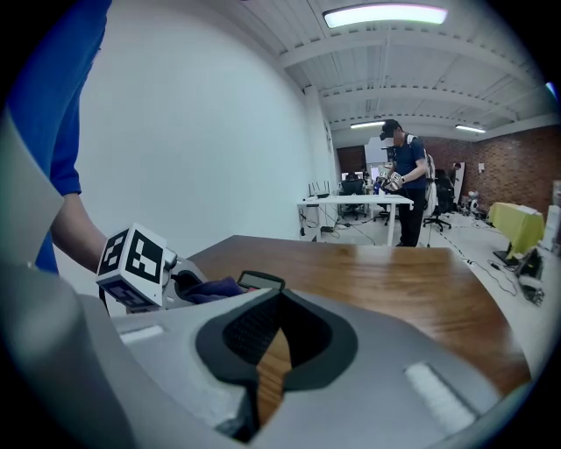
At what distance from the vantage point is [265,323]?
0.253ft

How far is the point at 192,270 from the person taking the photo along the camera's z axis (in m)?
0.214

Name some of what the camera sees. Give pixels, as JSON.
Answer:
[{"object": "white desk", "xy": [358, 199]}, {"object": "person", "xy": [403, 176]}, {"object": "calculator", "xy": [261, 281]}]

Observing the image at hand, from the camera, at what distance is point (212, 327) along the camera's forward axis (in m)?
0.050

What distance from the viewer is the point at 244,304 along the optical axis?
7.0 cm
